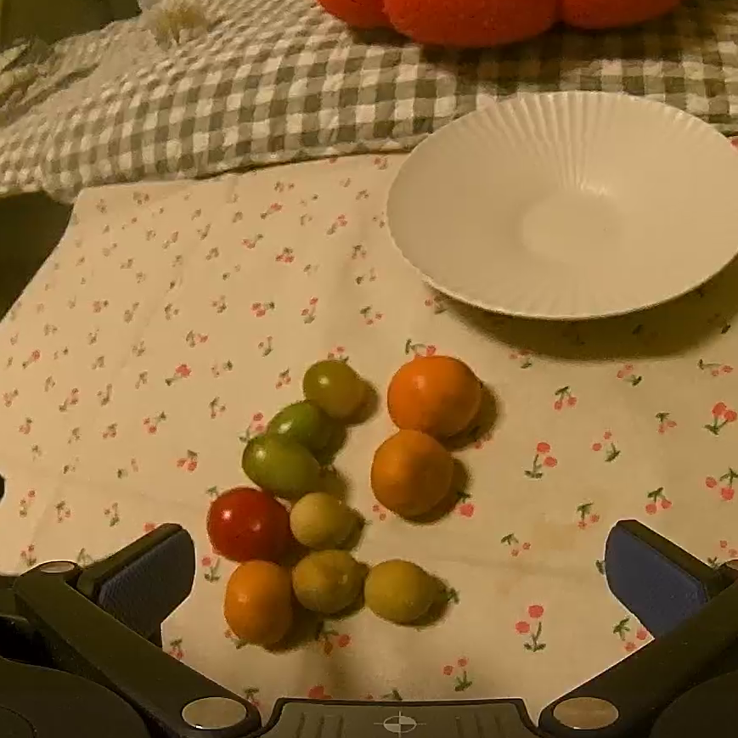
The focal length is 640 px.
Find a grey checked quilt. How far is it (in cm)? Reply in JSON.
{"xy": [280, 81], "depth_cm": 48.1}
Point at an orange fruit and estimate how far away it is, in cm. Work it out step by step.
Location: (436, 391)
Endpoints: (389, 383), (480, 406)
Size in pixels = √((480 − 389)² + (406 − 383)²) = 94 px
True size ≈ 4.2 cm
Depth = focal length × true size / size in pixels = 640 × 4.2 / 94 = 28.6 cm
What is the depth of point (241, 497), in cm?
26.2
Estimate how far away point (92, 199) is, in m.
0.533
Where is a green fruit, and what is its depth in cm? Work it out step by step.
Location: (275, 464)
Endpoints: (245, 448), (317, 484)
Size in pixels = √((317 − 245)² + (484 − 448)²) = 80 px
True size ≈ 3.6 cm
Depth = focal length × true size / size in pixels = 640 × 3.6 / 80 = 28.8 cm
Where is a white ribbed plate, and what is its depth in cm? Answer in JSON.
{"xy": [559, 204], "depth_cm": 37.7}
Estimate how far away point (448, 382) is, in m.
0.278
